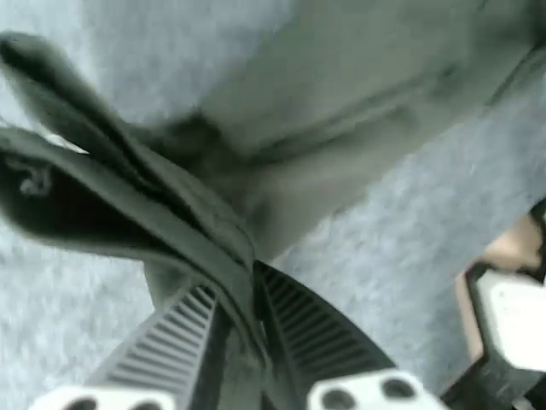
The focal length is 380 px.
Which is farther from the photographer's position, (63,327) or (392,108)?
(63,327)

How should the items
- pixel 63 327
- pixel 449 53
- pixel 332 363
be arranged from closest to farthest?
pixel 332 363 → pixel 449 53 → pixel 63 327

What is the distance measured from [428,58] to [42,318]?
0.276m

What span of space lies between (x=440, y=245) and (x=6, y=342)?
0.286 metres

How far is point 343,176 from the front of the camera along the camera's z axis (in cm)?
21.2

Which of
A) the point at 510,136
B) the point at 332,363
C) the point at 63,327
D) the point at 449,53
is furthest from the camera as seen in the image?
the point at 63,327

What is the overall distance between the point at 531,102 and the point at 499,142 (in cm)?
2.7

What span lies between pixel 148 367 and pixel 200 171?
138 millimetres

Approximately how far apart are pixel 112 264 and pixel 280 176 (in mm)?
120

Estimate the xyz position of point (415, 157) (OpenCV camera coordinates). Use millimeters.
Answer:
(84, -28, 225)

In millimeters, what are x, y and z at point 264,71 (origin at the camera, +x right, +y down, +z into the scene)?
(-4, -73, 209)

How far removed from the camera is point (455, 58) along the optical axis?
200 mm

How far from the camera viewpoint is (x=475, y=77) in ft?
0.658

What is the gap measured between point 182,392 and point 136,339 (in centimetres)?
2.1

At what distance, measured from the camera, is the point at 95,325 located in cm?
25.0

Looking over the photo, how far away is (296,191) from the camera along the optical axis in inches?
8.39

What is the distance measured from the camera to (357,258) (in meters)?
0.240

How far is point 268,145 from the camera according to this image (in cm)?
20.8

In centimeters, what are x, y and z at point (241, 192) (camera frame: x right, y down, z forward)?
(-1.7, -0.7, 21.2)

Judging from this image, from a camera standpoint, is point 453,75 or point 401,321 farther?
point 401,321

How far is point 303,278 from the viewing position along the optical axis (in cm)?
24.3

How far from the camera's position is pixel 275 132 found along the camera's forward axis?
0.206 m

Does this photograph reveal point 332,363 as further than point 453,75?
No
